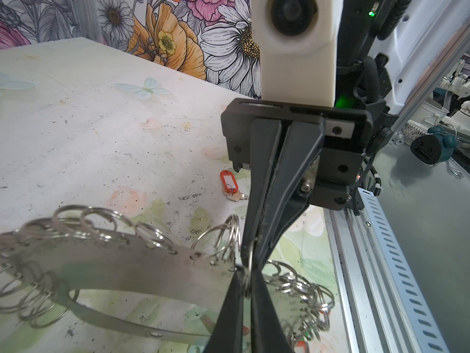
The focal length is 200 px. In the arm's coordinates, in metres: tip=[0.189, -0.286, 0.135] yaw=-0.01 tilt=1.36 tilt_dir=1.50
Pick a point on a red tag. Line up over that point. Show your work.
Red tag: at (228, 180)
Spot straight below the gripper: (246, 284)
Gap right in the image ≈ 0.003 m
Gap up in the image ≈ 0.201 m
Image right, in the arm's axes = (cos(yaw), sin(yaw)) = (cos(-0.01), sin(-0.01)) = (1.000, -0.010)
Image up, in the arm's axes = (-sin(yaw), cos(yaw)) = (0.010, 1.000)
Move = gap right · image right + gap up · image up = 0.003 · (1.000, -0.010) + 0.201 · (0.010, 1.000) = (0.005, 0.201) m
Target = tip + move = (0.189, -0.286) + (0.005, 0.201) = (0.194, -0.085) m
Length of the move = √(0.005² + 0.201²) = 0.201 m
Already lined up (within 0.02 m)? 0.201 ≥ 0.02, so no
